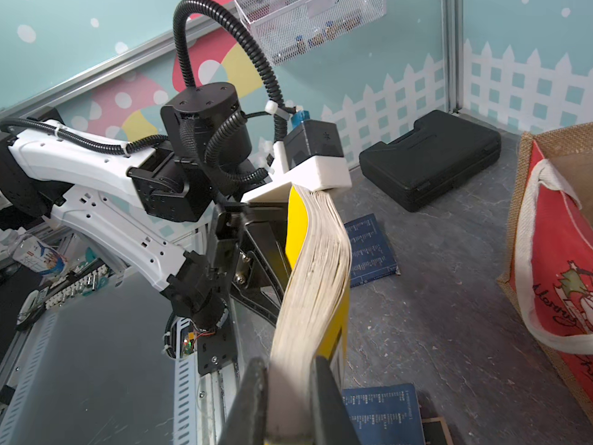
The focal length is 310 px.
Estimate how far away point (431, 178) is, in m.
0.598
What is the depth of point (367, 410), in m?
0.384
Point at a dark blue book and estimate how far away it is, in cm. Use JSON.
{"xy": [375, 264], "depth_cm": 56.0}
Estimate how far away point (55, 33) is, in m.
0.572
